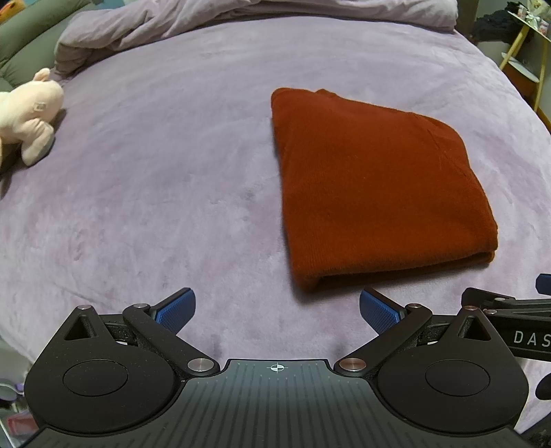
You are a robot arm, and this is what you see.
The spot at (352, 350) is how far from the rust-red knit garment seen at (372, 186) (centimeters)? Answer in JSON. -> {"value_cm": 14.3}
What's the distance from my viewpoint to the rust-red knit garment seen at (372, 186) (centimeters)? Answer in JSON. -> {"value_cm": 21.4}
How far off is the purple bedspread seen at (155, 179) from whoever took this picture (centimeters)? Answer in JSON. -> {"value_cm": 31.1}
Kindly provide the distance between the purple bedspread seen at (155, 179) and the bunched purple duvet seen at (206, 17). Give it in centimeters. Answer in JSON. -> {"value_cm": 71.3}
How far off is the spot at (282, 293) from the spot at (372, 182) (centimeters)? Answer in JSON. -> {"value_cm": 12.7}
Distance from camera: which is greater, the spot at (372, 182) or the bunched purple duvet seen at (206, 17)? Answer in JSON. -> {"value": "bunched purple duvet seen at (206, 17)"}
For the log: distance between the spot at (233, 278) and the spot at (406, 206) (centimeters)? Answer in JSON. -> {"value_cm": 16.9}
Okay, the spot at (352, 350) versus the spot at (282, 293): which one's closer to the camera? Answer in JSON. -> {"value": "spot at (352, 350)"}
